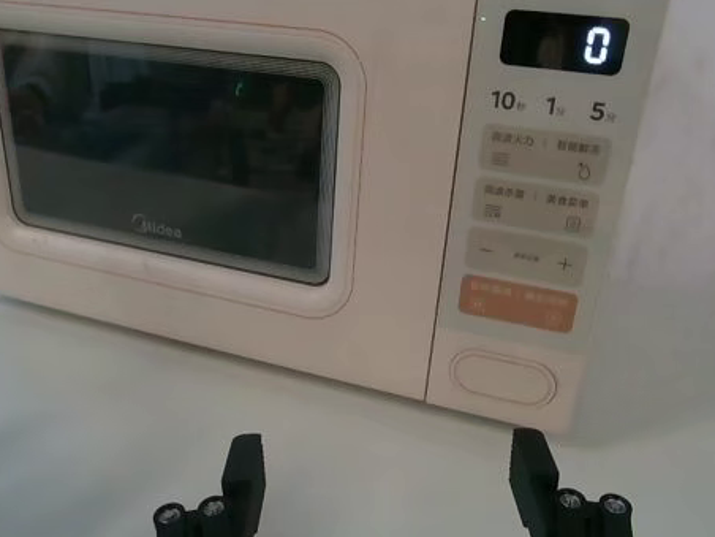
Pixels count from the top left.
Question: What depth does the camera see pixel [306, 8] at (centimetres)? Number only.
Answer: 29.6

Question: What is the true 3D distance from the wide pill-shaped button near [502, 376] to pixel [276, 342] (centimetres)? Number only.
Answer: 13.6

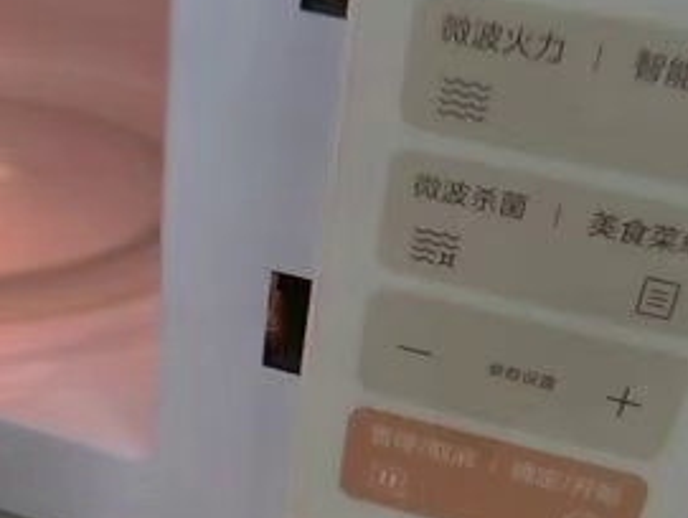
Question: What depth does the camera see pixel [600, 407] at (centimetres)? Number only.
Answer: 18.1

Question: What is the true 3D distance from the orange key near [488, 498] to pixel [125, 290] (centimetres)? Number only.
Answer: 16.8

